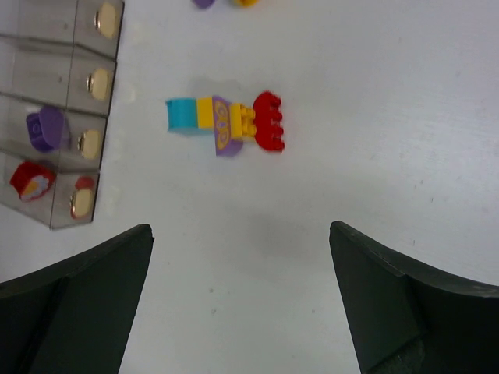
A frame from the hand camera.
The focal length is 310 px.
In the left-right direction, the purple lego at (47, 126) is displaced from the claw by 28.3 centimetres to the left.
The Euclidean distance from the gripper fingertips to the cyan-teal lego at (182, 109) is 21.2 centimetres.
Distance from the claw tips to the red lego at (266, 105) is estimated at 19.7 centimetres.
The forward offset of the purple lego at (47, 126) from the gripper's fingertips along the gripper's axis is 26.8 centimetres.
